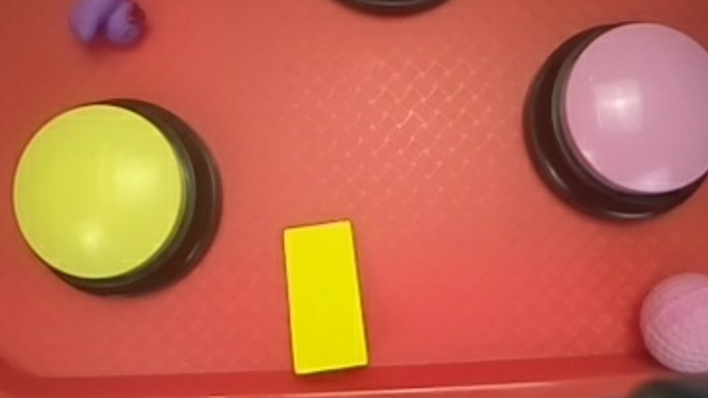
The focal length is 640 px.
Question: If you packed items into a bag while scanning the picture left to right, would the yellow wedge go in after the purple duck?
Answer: yes

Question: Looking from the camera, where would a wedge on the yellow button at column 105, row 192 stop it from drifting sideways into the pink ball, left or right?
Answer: right

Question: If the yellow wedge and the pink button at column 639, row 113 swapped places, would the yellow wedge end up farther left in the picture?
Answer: no

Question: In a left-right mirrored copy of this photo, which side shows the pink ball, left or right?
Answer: left

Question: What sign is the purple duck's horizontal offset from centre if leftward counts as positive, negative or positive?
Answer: positive

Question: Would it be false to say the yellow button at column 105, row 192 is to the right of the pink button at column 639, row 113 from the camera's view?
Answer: yes

